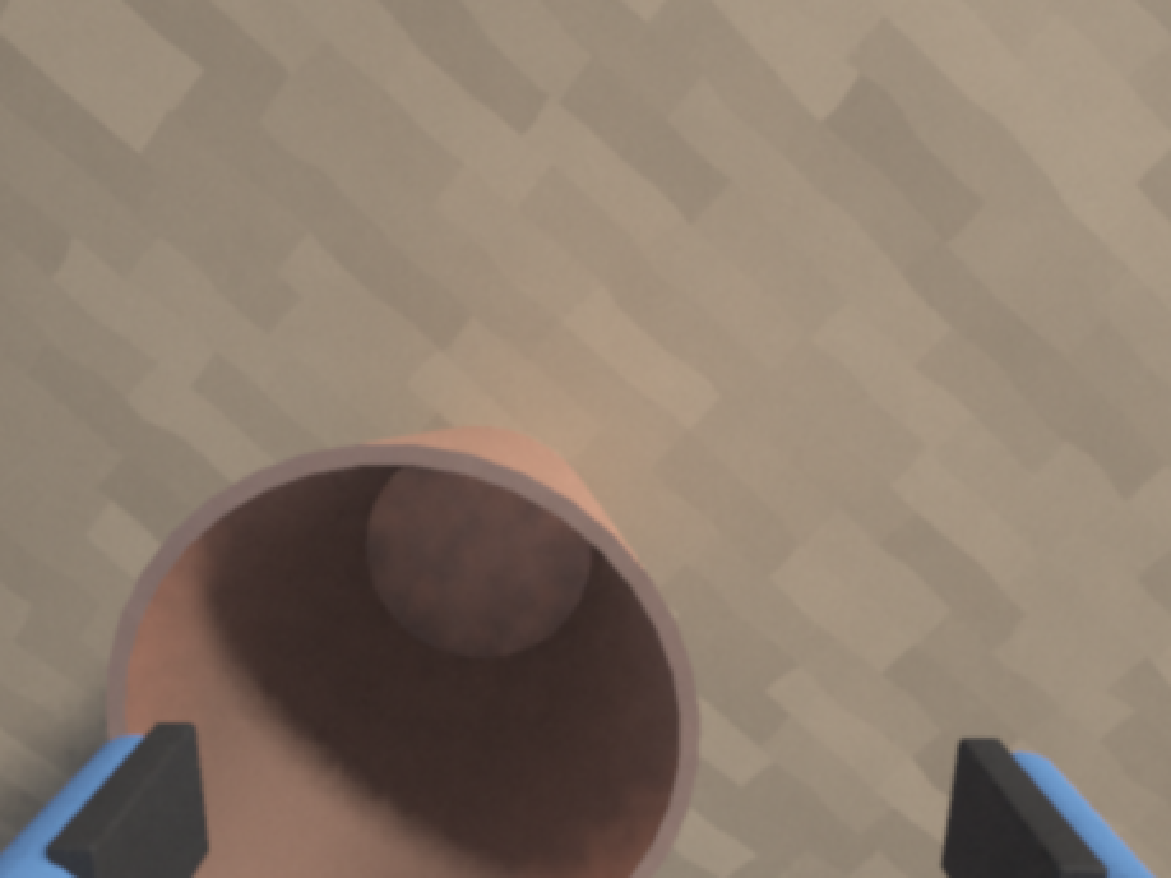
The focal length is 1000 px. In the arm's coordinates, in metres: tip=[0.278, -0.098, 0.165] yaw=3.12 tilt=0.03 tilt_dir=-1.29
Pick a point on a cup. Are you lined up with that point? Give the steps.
Cup: at (417, 708)
Spot straight below the gripper: (582, 550)
Gap right in the picture ≈ -0.038 m
Gap up in the picture ≈ -0.031 m
Picture right, in the arm's axes = (cos(yaw), sin(yaw)) = (cos(3.12), sin(3.12)) = (-1.000, 0.022)
Picture up, in the arm's axes = (-sin(yaw), cos(yaw)) = (-0.022, -1.000)
Move = gap right · picture right + gap up · picture up = -0.038 · (-1.000, 0.022) + (-0.031) · (-0.022, -1.000) = (0.039, 0.030) m
Target = tip + move = (0.278, -0.098) + (0.039, 0.030) = (0.317, -0.068) m
Distance to move = √(0.039² + 0.030²) = 0.049 m
Lined up (within 0.02 m)? 0.049 ≥ 0.02, so no
